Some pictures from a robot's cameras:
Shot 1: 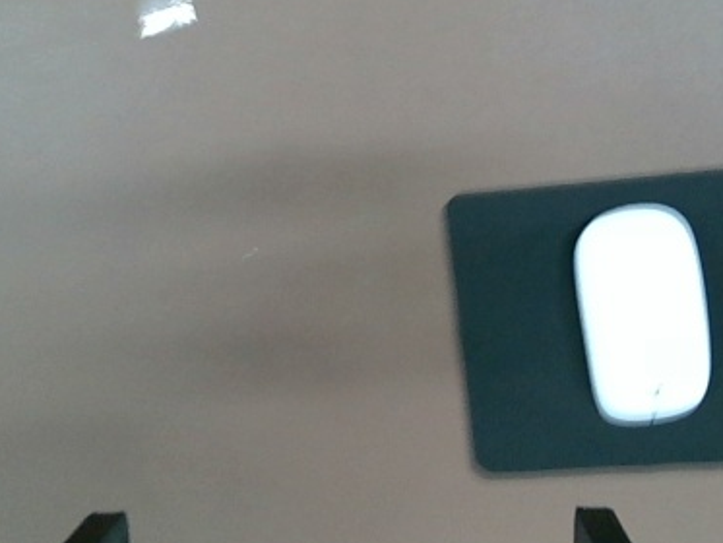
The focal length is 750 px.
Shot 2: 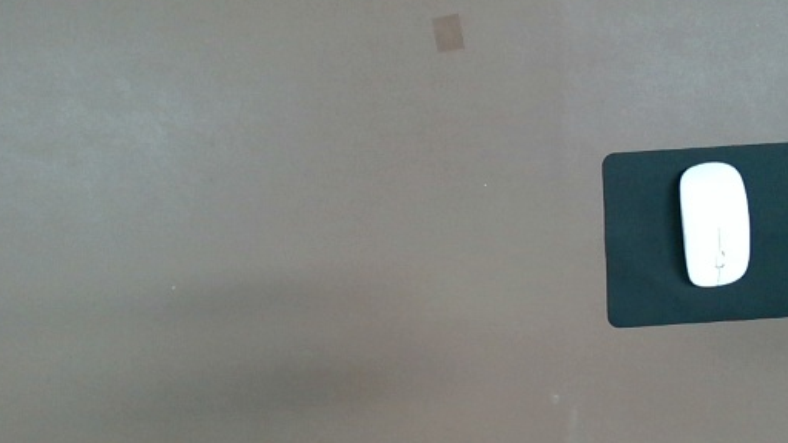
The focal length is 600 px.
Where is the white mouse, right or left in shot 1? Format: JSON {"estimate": "right"}
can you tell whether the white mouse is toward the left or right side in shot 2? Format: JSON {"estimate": "right"}
